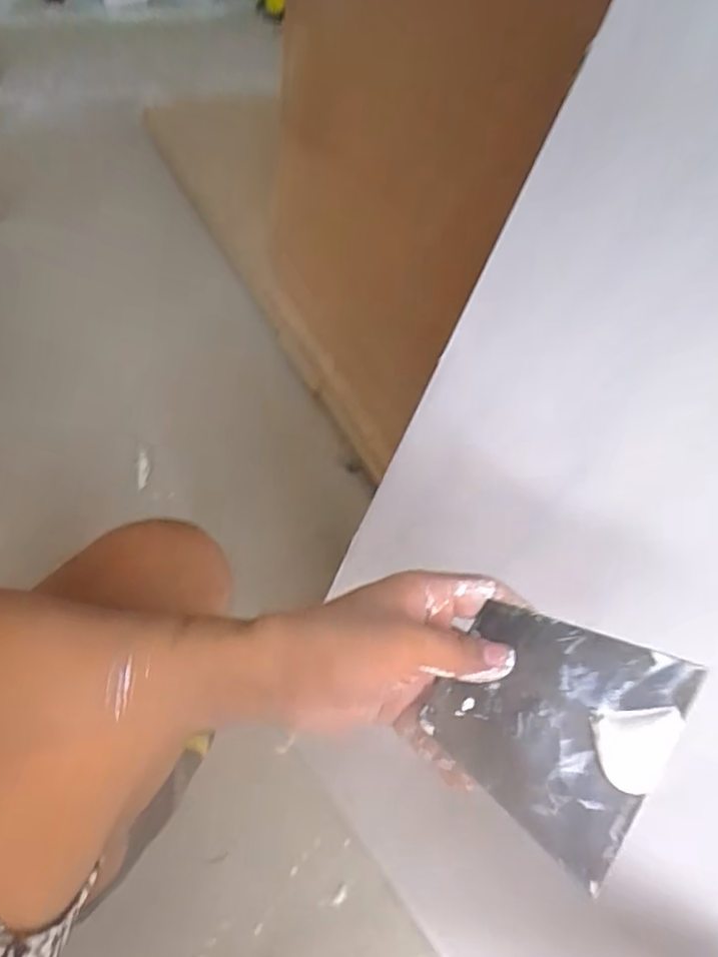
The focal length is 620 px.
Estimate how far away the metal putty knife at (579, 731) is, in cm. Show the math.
Opposite edges: (697, 664), (579, 883)
Actual size across the line of sight ≈ 11.9 cm
Size in pixels = √((697 − 579)² + (883 − 664)²) = 249 px
Distance = focal length × actual size ÷ size in pixels = 620 × 11.9 ÷ 249 = 29.6 cm
